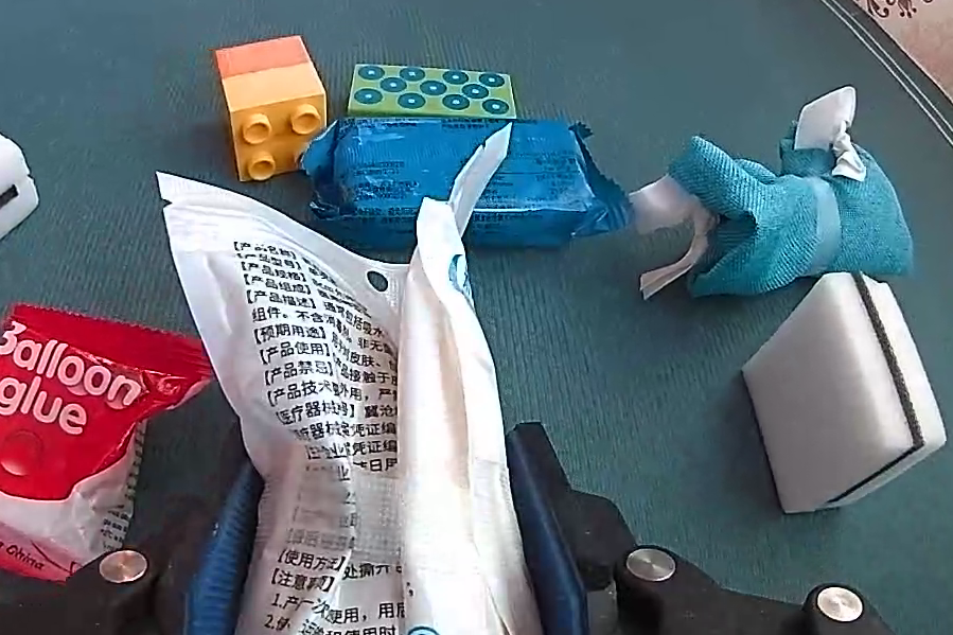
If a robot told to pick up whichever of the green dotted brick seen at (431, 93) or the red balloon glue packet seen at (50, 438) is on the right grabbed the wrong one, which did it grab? The red balloon glue packet.
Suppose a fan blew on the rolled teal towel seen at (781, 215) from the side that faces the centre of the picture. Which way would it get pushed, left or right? Right.
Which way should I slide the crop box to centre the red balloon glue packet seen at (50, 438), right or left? Left.
